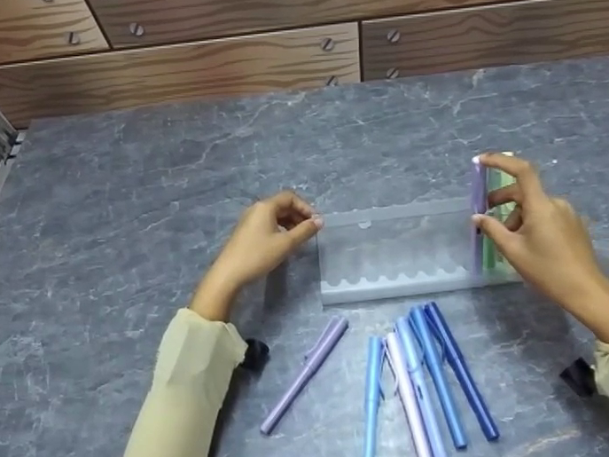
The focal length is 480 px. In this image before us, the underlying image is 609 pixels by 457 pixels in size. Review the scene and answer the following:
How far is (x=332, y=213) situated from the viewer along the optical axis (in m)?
0.609

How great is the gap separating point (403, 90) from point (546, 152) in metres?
0.218

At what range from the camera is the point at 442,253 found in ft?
1.835

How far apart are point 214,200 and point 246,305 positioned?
163mm

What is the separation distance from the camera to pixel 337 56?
2.292 feet

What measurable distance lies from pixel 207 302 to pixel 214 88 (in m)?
0.419

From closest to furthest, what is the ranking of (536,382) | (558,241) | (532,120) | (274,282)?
(558,241) → (536,382) → (274,282) → (532,120)

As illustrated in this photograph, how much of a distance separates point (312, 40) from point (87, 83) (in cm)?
35.4

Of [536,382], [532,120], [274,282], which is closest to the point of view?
[536,382]

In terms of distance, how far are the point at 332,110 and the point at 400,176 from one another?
158 mm

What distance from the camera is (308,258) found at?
580 millimetres

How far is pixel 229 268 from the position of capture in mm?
461

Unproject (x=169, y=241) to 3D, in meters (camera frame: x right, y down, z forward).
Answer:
(-0.173, 0.017, 0.620)

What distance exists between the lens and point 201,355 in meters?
0.432

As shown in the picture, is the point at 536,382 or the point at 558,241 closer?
the point at 558,241

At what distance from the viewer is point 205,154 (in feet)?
2.276

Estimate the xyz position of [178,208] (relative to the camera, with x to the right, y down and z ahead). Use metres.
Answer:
(-0.169, -0.027, 0.648)

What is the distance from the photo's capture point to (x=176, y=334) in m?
0.439

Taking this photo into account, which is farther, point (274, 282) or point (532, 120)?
point (532, 120)

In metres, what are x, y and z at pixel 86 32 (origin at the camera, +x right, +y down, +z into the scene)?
(-0.301, -0.271, 0.656)

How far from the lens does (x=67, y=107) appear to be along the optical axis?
777 millimetres

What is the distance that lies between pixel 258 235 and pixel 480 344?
0.254 meters

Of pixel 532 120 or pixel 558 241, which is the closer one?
pixel 558 241
